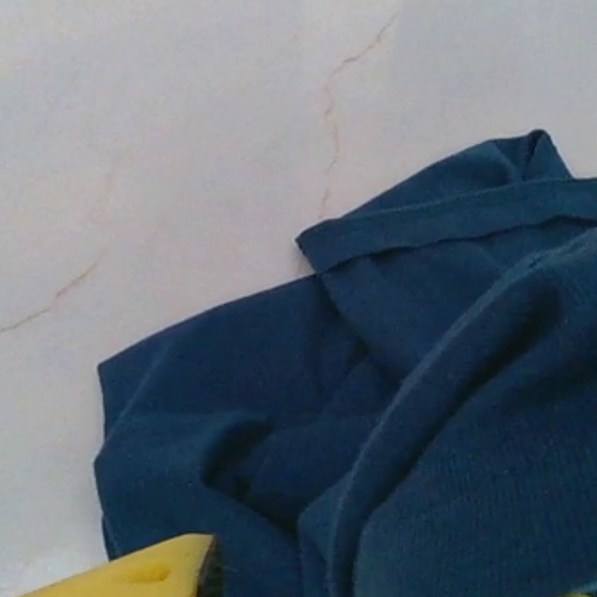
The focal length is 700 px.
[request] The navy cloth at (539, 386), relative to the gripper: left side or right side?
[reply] right
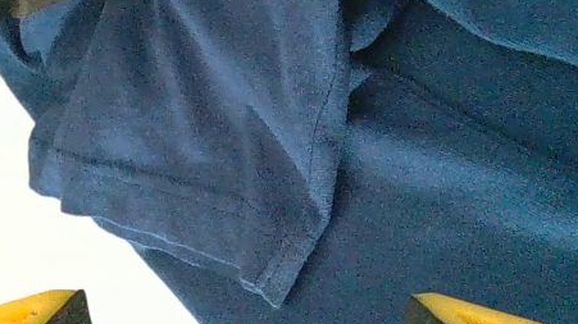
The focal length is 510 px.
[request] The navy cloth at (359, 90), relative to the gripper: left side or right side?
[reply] right
